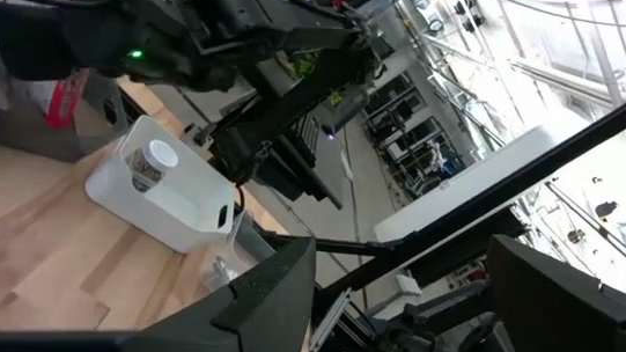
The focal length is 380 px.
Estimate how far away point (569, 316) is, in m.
0.07
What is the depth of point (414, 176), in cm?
514.9
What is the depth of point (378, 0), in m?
0.91
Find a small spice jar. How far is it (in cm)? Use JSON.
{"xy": [154, 158], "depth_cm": 48.7}
